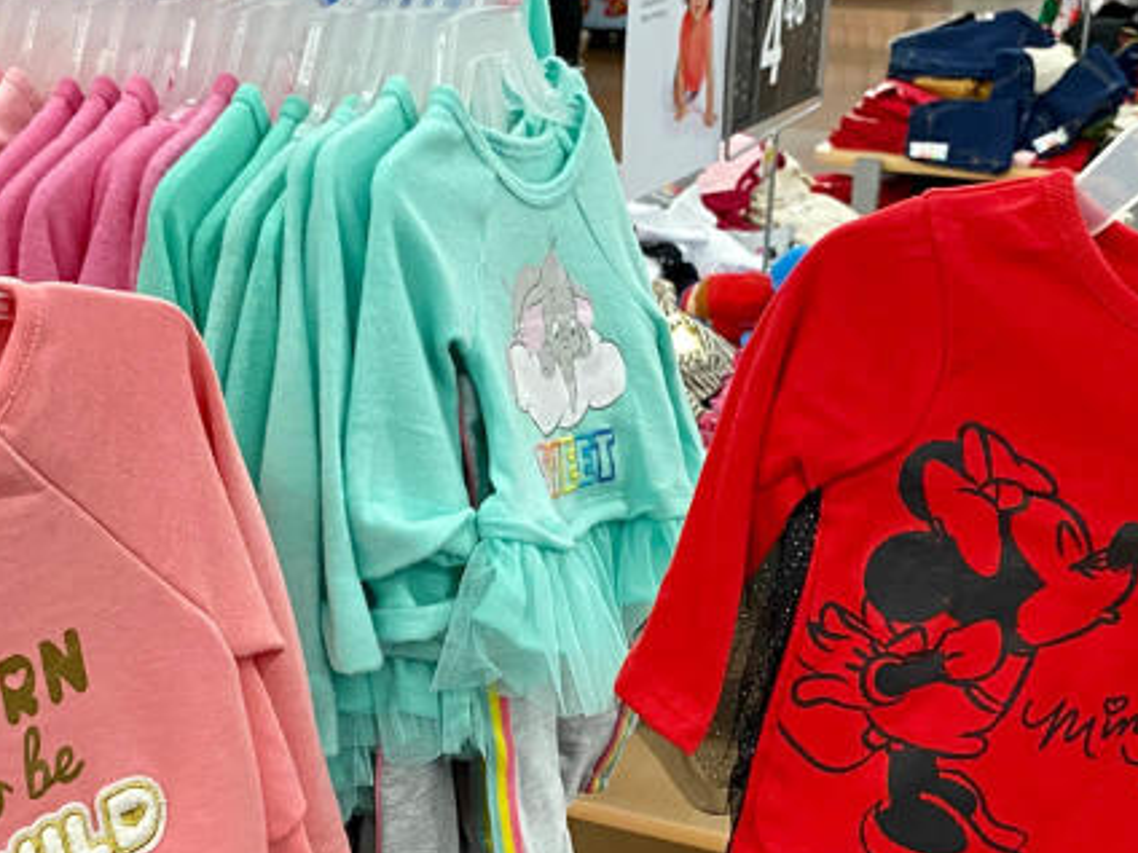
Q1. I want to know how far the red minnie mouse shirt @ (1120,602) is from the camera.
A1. 88 cm

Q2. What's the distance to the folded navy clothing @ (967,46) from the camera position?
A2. 293 cm

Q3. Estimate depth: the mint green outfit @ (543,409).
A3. 111 cm

